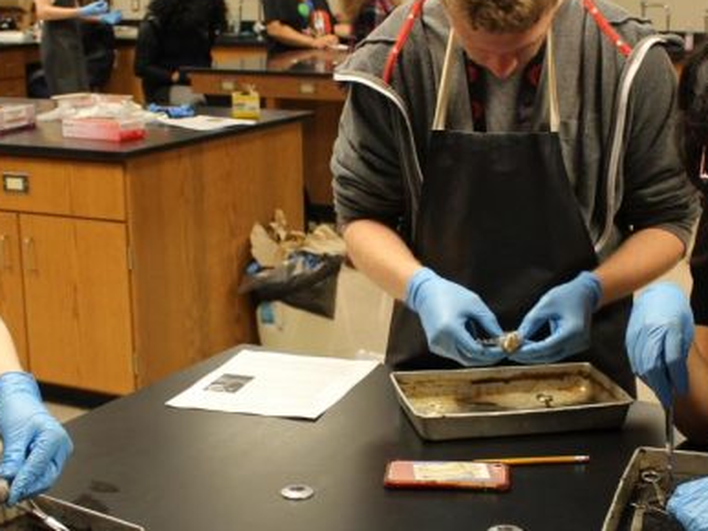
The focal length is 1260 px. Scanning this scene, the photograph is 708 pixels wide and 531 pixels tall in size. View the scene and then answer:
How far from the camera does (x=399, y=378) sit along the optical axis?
1.82m

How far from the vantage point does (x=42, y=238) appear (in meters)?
3.85

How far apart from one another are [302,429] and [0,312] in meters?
2.40

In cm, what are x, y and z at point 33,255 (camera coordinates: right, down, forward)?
(-98, -3, 388)

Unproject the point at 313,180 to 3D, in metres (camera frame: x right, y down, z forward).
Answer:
(-0.20, -0.42, 6.30)

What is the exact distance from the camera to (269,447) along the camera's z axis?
1665 millimetres

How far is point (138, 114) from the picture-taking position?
414 centimetres

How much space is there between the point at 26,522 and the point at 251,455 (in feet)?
1.09

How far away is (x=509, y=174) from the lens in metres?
1.95

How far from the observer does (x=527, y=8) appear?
5.69 ft

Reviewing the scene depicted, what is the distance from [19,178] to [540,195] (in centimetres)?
232

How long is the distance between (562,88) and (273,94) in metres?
4.50

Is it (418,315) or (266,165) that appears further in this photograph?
(266,165)

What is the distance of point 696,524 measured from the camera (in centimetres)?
126

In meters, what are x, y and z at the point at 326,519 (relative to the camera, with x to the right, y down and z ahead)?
(-0.03, 0.29, 1.44)

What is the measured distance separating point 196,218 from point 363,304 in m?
0.60

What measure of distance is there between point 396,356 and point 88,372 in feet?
6.66

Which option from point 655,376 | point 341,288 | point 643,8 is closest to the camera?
point 655,376

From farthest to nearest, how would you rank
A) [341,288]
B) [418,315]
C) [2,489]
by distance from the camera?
[341,288] → [418,315] → [2,489]

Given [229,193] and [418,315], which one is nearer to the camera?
[418,315]

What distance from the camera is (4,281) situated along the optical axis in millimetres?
3958

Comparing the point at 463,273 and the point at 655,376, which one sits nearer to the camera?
the point at 655,376

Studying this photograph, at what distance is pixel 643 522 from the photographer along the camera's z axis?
54.3 inches
